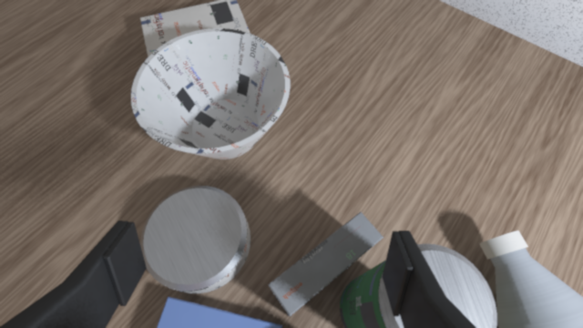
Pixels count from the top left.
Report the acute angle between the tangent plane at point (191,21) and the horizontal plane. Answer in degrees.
0
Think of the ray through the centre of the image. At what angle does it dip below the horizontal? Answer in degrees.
64
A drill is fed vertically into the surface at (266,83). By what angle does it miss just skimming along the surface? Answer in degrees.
23
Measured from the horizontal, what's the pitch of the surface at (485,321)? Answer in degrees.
0
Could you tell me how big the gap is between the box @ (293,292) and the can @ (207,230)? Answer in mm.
32
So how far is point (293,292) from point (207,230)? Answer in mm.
86
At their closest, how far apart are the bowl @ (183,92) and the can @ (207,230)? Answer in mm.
26
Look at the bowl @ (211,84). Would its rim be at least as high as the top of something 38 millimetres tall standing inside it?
Yes.
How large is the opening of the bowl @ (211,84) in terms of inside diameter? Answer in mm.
127
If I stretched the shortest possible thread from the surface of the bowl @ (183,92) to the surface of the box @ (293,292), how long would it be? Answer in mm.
94
